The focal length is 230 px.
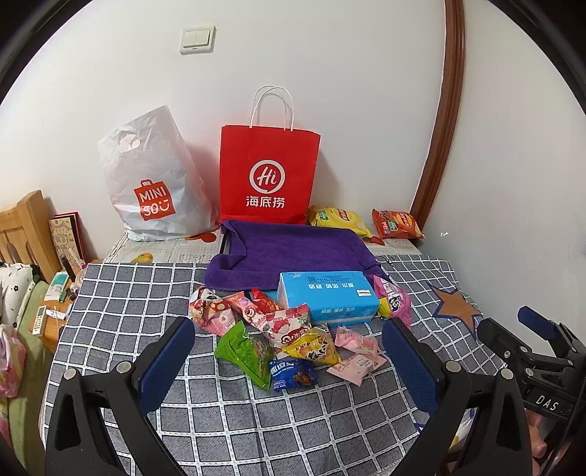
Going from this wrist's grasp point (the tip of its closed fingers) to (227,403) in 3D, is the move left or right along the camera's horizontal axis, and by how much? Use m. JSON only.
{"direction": "left", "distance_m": 0.073}

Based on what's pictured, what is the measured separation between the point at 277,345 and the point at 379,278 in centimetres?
21.3

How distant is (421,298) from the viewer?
441mm

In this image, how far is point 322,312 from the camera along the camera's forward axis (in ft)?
1.07

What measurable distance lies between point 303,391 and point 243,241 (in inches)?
15.06

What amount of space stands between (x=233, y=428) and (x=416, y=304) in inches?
16.51

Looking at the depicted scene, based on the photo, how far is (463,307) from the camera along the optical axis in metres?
0.42

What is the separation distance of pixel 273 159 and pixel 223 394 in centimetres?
47.3

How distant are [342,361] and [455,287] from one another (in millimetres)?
437

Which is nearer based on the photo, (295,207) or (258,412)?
(258,412)

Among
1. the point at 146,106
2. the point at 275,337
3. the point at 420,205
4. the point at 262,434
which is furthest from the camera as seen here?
the point at 420,205

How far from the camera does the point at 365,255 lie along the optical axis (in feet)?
1.66

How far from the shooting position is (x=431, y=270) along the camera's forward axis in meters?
0.55

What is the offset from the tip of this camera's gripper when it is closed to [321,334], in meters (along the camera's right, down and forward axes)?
(0.042, 0.069, 0.145)

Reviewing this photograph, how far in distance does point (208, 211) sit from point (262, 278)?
26.5 centimetres

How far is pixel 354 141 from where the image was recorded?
0.60 meters

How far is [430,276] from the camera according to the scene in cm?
51.9

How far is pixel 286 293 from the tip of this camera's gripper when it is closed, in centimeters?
20.9

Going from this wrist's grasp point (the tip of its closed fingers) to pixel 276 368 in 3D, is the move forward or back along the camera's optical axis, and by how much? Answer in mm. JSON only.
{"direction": "forward", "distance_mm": 140}

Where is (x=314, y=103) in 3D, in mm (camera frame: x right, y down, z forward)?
(70, -412, 512)

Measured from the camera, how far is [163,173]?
40.4cm

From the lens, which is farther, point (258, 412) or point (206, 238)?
point (206, 238)

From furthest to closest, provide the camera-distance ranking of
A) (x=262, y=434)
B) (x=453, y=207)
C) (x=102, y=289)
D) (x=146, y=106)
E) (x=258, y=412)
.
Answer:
1. (x=453, y=207)
2. (x=146, y=106)
3. (x=102, y=289)
4. (x=258, y=412)
5. (x=262, y=434)

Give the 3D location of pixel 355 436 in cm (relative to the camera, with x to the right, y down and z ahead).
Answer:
(8.4, 23.0, 20.6)

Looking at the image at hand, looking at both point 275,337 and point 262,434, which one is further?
point 275,337

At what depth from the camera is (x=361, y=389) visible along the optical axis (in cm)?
25.8

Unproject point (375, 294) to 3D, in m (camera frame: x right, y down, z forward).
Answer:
(0.147, 0.068, 0.359)
